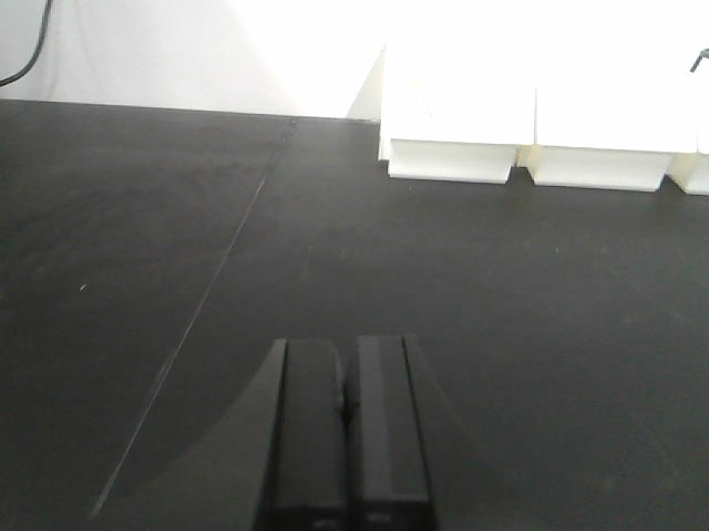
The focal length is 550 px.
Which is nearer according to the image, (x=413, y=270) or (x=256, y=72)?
(x=413, y=270)

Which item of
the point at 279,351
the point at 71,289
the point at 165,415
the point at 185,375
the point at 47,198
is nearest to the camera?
the point at 279,351

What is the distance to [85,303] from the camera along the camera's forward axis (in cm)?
39.1

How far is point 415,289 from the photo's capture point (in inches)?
16.38

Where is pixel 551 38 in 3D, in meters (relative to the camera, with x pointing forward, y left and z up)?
(0.715, -0.269, 0.264)

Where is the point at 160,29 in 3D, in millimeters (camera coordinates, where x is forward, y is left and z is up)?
(746, 247, 287)

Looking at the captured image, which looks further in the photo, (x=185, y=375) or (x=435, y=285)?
(x=435, y=285)

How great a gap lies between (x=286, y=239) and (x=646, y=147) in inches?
14.25

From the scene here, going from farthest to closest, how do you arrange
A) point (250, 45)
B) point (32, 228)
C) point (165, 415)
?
1. point (250, 45)
2. point (32, 228)
3. point (165, 415)

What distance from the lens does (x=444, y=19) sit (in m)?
0.715

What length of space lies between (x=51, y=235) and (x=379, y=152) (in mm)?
343

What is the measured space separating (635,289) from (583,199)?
0.510 feet

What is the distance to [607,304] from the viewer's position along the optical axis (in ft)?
1.352

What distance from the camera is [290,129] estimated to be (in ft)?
2.377

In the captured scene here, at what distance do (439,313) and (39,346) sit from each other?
0.870 ft

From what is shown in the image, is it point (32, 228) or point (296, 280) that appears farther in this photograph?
point (32, 228)

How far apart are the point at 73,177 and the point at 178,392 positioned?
13.73 inches

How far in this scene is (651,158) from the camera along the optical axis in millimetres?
553

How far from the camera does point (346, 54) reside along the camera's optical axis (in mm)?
745

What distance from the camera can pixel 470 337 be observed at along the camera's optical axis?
370mm

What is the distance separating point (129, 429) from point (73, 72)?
64.9cm

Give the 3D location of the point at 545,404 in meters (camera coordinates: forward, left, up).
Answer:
(0.323, -0.119, -0.096)

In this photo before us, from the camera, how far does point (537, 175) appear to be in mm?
584
